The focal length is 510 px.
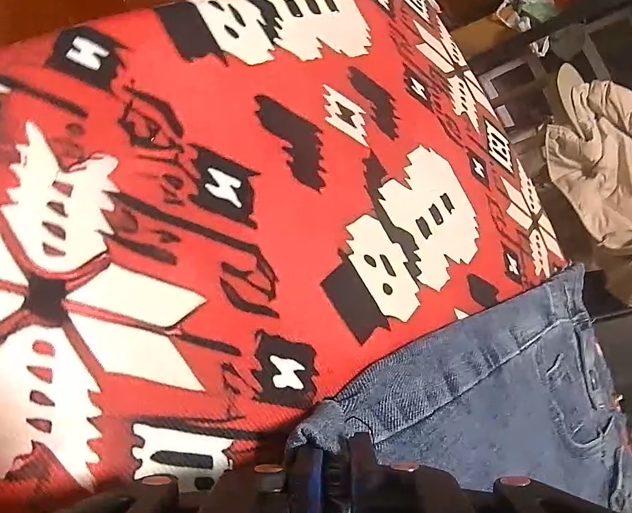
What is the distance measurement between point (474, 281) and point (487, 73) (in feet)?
4.850

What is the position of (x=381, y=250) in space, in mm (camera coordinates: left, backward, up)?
(-30, -232, 3)

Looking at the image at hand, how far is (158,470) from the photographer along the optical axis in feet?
0.436

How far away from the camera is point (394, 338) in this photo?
221mm

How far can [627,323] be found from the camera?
1.512 metres

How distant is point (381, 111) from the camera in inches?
10.62

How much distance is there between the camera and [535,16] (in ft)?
4.584

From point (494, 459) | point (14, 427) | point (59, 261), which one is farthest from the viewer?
point (494, 459)

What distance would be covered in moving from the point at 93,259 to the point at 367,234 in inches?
4.94

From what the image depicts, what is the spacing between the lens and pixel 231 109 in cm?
19.5

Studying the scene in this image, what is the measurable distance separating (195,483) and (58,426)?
4.5cm

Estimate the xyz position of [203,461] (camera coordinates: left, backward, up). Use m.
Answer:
(0.035, -0.144, -0.061)

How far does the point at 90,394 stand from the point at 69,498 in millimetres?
30

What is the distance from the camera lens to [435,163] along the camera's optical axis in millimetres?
292

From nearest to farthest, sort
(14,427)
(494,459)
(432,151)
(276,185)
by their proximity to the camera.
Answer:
(14,427)
(276,185)
(494,459)
(432,151)

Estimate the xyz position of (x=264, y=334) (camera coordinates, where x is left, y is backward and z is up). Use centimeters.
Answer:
(1.8, -17.5, -2.7)

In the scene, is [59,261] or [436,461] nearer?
[59,261]

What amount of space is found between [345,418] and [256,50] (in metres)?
0.160

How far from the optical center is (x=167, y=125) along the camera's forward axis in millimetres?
172

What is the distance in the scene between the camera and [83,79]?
0.153 meters

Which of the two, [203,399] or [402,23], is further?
[402,23]

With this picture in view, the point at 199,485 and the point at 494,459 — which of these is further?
the point at 494,459

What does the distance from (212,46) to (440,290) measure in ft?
0.529
